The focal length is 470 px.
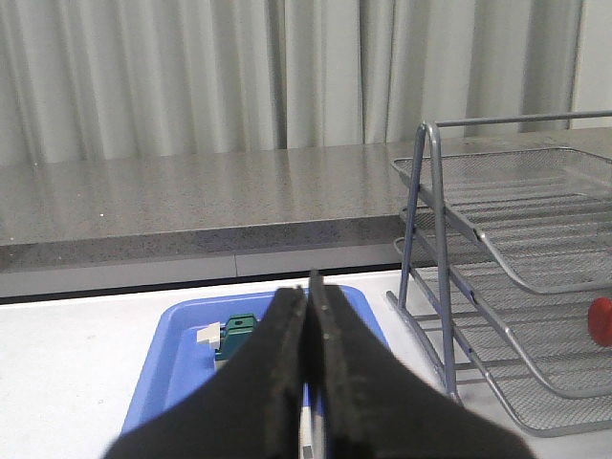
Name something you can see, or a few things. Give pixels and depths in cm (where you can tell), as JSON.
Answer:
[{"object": "blue tray", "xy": [172, 363], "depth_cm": 54.0}, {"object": "rack", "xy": [498, 239]}]

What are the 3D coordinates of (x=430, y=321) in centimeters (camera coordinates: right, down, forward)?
(15.7, 14.4, 59.7)

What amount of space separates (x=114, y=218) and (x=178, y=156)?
19.85 inches

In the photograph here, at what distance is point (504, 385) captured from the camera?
479 mm

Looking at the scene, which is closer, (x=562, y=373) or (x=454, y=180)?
(x=562, y=373)

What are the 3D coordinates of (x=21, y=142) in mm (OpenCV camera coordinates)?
(-734, -168, 1216)

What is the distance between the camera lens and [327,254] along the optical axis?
0.749 m

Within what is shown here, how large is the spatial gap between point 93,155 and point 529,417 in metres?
1.175

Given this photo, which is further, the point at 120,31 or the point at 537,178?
the point at 120,31

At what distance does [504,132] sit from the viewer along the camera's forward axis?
4.557 ft

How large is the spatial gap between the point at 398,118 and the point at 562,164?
2.134 ft

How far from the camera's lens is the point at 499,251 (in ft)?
1.224

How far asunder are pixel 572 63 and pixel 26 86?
1.415 m

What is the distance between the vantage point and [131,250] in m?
0.705

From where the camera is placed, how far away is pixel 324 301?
107mm

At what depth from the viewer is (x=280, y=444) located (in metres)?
0.068

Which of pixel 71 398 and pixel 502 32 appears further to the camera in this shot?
pixel 502 32

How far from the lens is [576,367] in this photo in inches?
19.28
